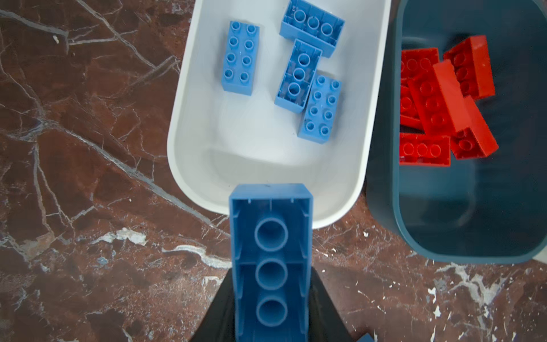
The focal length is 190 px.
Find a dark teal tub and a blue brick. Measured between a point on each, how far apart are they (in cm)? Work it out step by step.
Dark teal tub: pixel (468, 211), depth ≈ 23.3 cm
Blue brick: pixel (244, 33), depth ≈ 20.3 cm
Difference in the image plane ≈ 32.4 cm
Depth difference = 23.3 − 20.3 = 3.0 cm
Total distance = √(difference in the image plane² + depth difference²) = √(32.4² + 3.0²) = 32.5 cm
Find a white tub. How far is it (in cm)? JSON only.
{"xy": [234, 143], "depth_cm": 21.7}
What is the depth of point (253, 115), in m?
0.220
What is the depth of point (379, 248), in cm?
23.0
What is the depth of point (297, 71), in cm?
20.6
